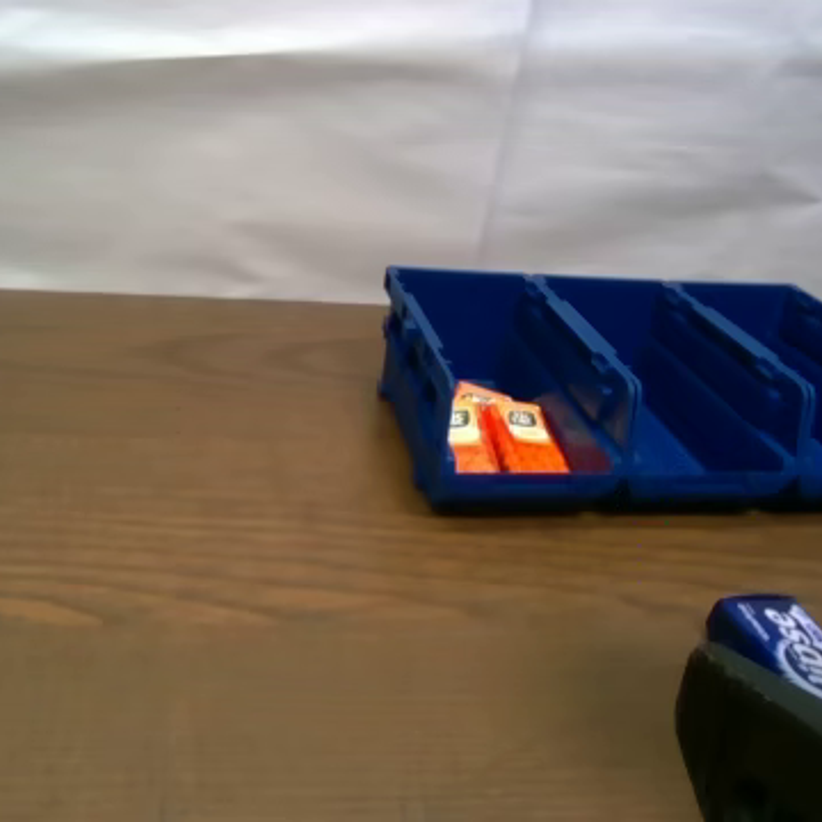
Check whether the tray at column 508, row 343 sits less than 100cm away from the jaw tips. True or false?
true

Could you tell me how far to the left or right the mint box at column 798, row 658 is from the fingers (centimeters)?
right by 18.7

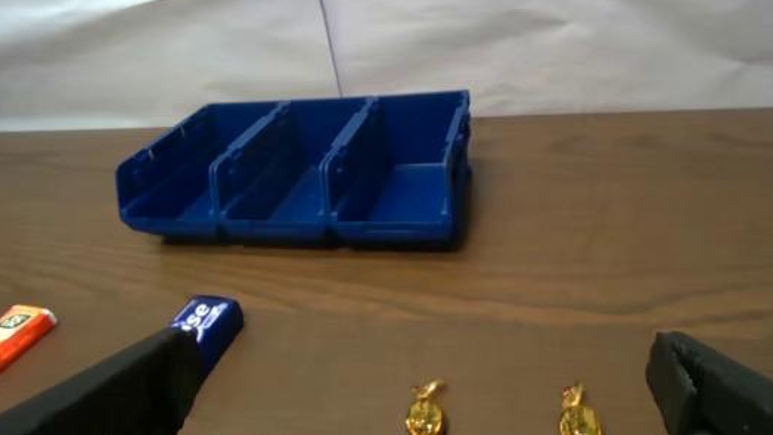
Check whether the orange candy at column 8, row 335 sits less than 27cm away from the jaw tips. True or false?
false

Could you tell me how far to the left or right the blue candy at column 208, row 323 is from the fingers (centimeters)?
left by 15.1

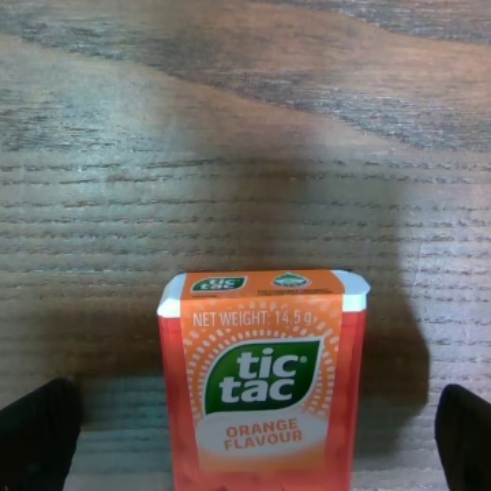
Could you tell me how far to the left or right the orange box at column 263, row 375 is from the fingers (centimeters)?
right by 0.3

